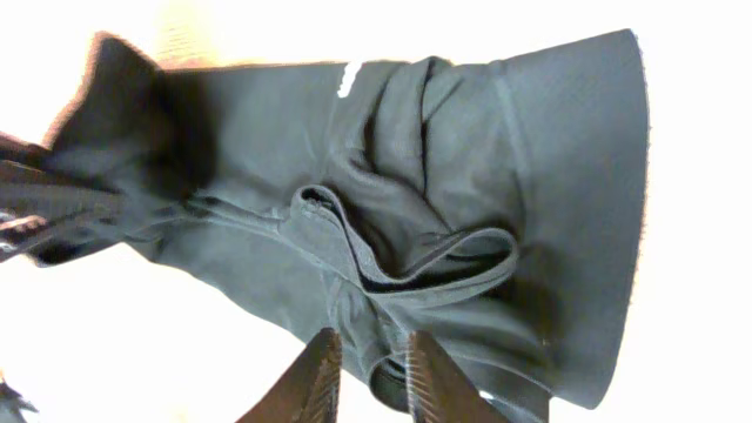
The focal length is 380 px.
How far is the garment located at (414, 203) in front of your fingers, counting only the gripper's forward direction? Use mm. roughly 128 mm
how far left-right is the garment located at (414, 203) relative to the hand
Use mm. right 23 mm
